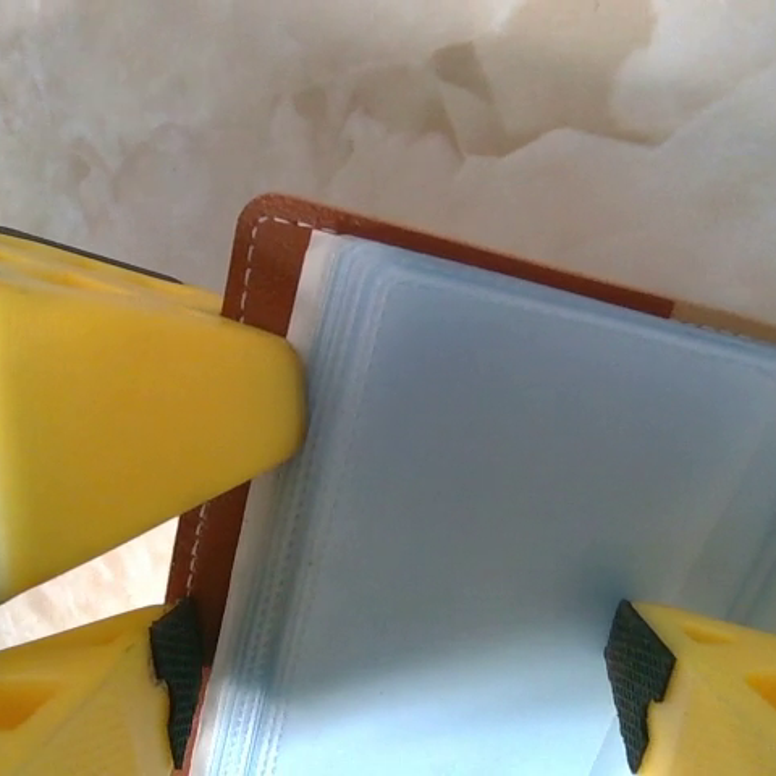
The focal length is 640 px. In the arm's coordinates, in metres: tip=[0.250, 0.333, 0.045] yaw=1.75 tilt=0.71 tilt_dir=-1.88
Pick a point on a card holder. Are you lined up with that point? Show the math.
Card holder: at (267, 243)
Where the gripper would land if lowered vertically: (403, 635)
Offset right in the image ≈ -0.009 m
Offset up in the image ≈ 0.056 m
Image right, in the arm's axes = (cos(yaw), sin(yaw)) = (cos(1.75), sin(1.75)) = (-0.178, 0.984)
Image up, in the arm's axes = (-sin(yaw), cos(yaw)) = (-0.984, -0.178)
Move = offset right * image right + offset up * image up = -0.009 * (-0.178, 0.984) + 0.056 * (-0.984, -0.178) = (-0.054, -0.019) m
Goal = tip + move = (0.250, 0.333) + (-0.054, -0.019) = (0.196, 0.314) m
Distance to move = sqrt((-0.054)^2 + (-0.019)^2) = 0.057 m
Lined up (within 0.02 m)? 0.057 >= 0.02, so no
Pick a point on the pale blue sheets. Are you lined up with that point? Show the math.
Pale blue sheets: at (529, 485)
Where the gripper would land if lowered vertically: (403, 635)
Offset right in the image ≈ 0.017 m
Offset up in the image ≈ 0.024 m
Image right, in the arm's axes = (cos(yaw), sin(yaw)) = (cos(1.75), sin(1.75)) = (-0.178, 0.984)
Image up, in the arm's axes = (-sin(yaw), cos(yaw)) = (-0.984, -0.178)
Move = offset right * image right + offset up * image up = 0.017 * (-0.178, 0.984) + 0.024 * (-0.984, -0.178) = (-0.027, 0.012) m
Goal = tip + move = (0.250, 0.333) + (-0.027, 0.012) = (0.223, 0.345) m
Distance to move = sqrt((-0.027)^2 + 0.012^2) = 0.030 m
Lined up (within 0.02 m)? 0.030 >= 0.02, so no
